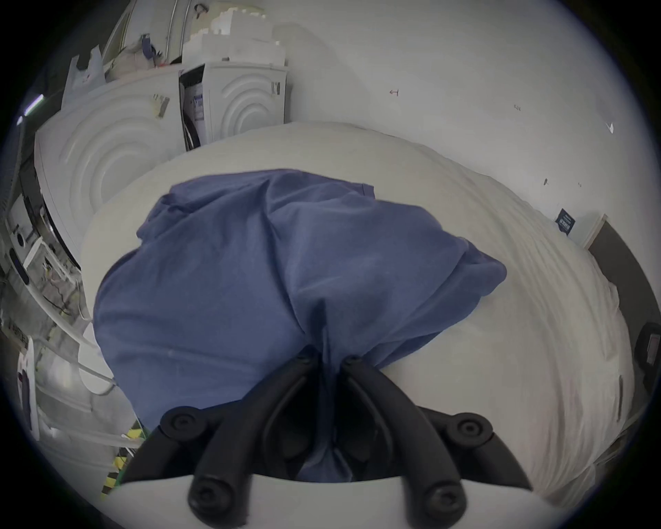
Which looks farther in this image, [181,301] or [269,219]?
[269,219]

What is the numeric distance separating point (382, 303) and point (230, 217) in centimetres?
18.0

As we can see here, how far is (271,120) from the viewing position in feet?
2.763

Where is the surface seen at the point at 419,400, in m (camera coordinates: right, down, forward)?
(0.061, 0.093, 0.105)

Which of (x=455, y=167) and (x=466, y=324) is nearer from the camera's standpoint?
(x=466, y=324)

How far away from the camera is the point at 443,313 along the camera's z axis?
136mm

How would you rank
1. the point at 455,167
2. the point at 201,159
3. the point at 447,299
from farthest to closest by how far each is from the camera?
1. the point at 455,167
2. the point at 201,159
3. the point at 447,299

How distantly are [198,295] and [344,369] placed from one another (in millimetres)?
134

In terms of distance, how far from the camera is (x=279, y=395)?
62 millimetres

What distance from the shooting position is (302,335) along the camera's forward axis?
12.7 cm

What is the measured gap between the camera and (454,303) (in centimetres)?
13.9

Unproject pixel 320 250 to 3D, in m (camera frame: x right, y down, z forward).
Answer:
(-0.008, -0.012, 0.157)

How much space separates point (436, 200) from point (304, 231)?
0.892 ft

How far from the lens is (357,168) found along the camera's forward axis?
360mm

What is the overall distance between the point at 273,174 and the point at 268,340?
246 millimetres

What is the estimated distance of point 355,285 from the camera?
134mm

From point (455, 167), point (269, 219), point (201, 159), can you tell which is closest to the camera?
point (269, 219)

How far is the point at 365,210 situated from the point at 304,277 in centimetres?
8.7

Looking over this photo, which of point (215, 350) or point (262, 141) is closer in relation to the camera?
point (215, 350)

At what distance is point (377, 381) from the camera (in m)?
0.070

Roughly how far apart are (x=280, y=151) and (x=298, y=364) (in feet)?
1.509

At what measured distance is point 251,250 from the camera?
17.2cm

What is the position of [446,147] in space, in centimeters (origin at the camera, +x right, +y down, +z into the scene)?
(59.8, -60.8, 77.5)
